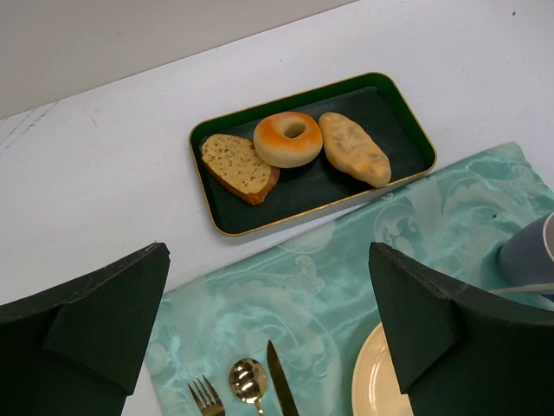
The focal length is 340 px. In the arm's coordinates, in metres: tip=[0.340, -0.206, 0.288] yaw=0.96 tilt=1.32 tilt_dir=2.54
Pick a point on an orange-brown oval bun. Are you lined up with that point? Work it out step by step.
Orange-brown oval bun: at (287, 138)
Where the gripper would land, going straight down: (280, 323)
Offset right in the image ≈ 0.011 m
Offset up in the image ≈ 0.218 m
Image right, in the arm's axes = (cos(yaw), sin(yaw)) = (cos(0.96), sin(0.96)) = (0.574, 0.819)
Image up, in the arm's axes = (-sin(yaw), cos(yaw)) = (-0.819, 0.574)
Move = offset right × image right + offset up × image up = 0.011 × (0.574, 0.819) + 0.218 × (-0.819, 0.574) = (-0.172, 0.134) m
Target = tip + move = (0.340, -0.206) + (-0.172, 0.134) = (0.168, -0.072) m
Distance to move = √((-0.172)² + 0.134²) = 0.218 m
Lined up (within 0.02 m)? 0.218 ≥ 0.02, so no
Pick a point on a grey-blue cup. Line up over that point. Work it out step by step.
Grey-blue cup: at (525, 259)
Where the gripper would land, going straight down: (280, 323)
Offset right in the image ≈ 0.263 m
Offset up in the image ≈ 0.056 m
Image right, in the arm's axes = (cos(yaw), sin(yaw)) = (cos(0.96), sin(0.96)) = (0.574, 0.819)
Image up, in the arm's axes = (-sin(yaw), cos(yaw)) = (-0.819, 0.574)
Move = offset right × image right + offset up × image up = 0.263 × (0.574, 0.819) + 0.056 × (-0.819, 0.574) = (0.105, 0.248) m
Target = tip + move = (0.340, -0.206) + (0.105, 0.248) = (0.445, 0.042) m
Distance to move = √(0.105² + 0.248²) = 0.269 m
Lined up before the move (within 0.02 m)? 0.269 ≥ 0.02, so no
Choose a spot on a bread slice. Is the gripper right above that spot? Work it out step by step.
Bread slice: at (231, 159)
Where the gripper would land, going straight down: (280, 323)
Offset right in the image ≈ -0.064 m
Offset up in the image ≈ 0.209 m
Image right, in the arm's axes = (cos(yaw), sin(yaw)) = (cos(0.96), sin(0.96)) = (0.574, 0.819)
Image up, in the arm's axes = (-sin(yaw), cos(yaw)) = (-0.819, 0.574)
Move = offset right × image right + offset up × image up = -0.064 × (0.574, 0.819) + 0.209 × (-0.819, 0.574) = (-0.208, 0.068) m
Target = tip + move = (0.340, -0.206) + (-0.208, 0.068) = (0.132, -0.138) m
Distance to move = √((-0.208)² + 0.068²) = 0.219 m
Lined up (within 0.02 m)? 0.219 ≥ 0.02, so no
